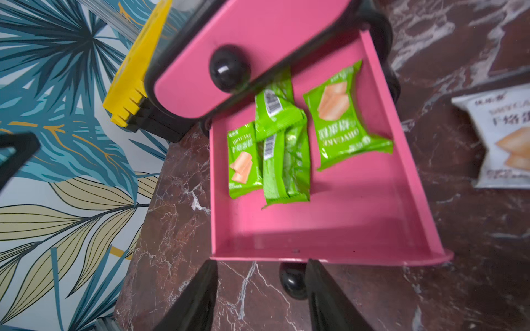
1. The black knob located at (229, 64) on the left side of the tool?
yes
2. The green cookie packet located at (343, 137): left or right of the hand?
right
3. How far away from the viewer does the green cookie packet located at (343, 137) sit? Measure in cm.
14.2
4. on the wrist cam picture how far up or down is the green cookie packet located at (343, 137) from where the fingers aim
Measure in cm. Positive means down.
-4.1
